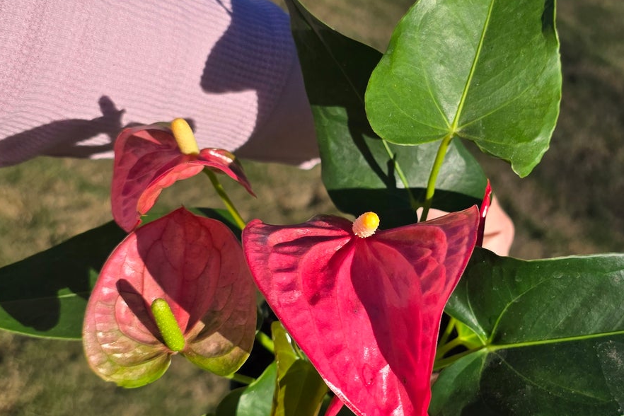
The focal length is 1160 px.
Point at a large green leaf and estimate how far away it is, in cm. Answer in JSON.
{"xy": [603, 336], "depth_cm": 43.0}
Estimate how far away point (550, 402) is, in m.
0.42
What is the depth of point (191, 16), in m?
0.57
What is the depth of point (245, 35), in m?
0.59
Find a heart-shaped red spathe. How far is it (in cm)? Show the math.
Position in the image: (366, 306)
Edge pixels: (311, 218), (426, 415)
Apparent size = √((426 − 311)² + (415 − 218)²) = 228 px
Physical size ≈ 7.6 cm
Depth = focal length × physical size ÷ apparent size = 1160 × 7.6 ÷ 228 = 38.7 cm
